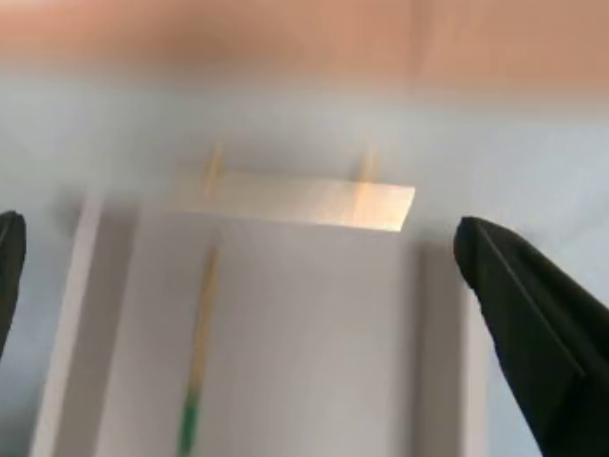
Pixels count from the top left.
The surface at (x=345, y=114) and the surface at (x=175, y=307): which one is nearer to the camera?
The surface at (x=345, y=114).
Could you estimate how far the surface at (x=422, y=91) is from the camera, in m?
0.244 m.
What's the camera depth reading for the drawer at (x=328, y=387), in m?
0.595 m.
What's the straight distance from the chopstick at (x=196, y=352) over to the surface at (x=371, y=107), in m?
0.421 m.
